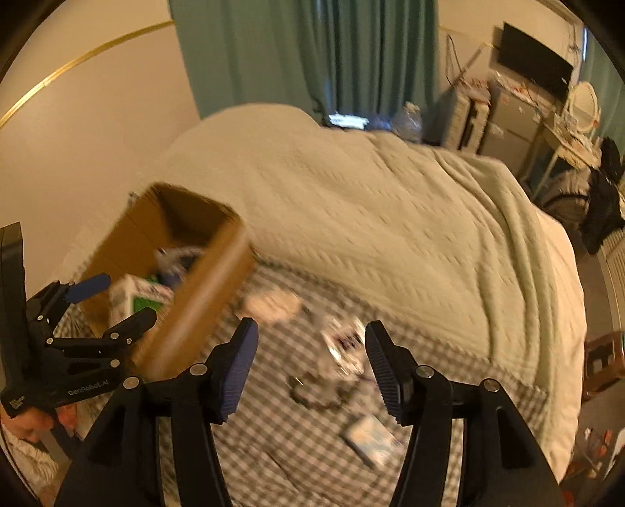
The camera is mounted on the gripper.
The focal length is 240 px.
**Question:** How far away from the viewer does the spot at column 436, row 325 sit, in meters? Digits only.
**Answer:** 0.345

**Question:** Depth estimate for the spot at column 510, row 250, please. I need it in meters. Digits only.
**Answer:** 0.393

**Question:** how far away is the spot at column 382, row 451 from the camera in this shot
I need it in meters. Digits only.
**Answer:** 0.244

**Question:** What's the distance to the spot at column 383, row 416 from the camera position, in meters? Digits only.
**Answer:** 0.277

**Question:** I want to know how far the spot at column 383, row 416 is from the spot at column 436, row 325. I need it in meters. Digits only.
**Answer:** 0.168

**Question:** Which of these two is further from the camera: the spot at column 317, row 280, the spot at column 266, row 406?
**Answer:** spot at column 317, row 280

**Question:** What is the depth value of the spot at column 253, row 450, in meters? Digits only.
**Answer:** 0.255

**Question:** what is distance between the spot at column 317, row 280 and the spot at column 510, row 250
I need it in meters. Digits only.
**Answer:** 0.429

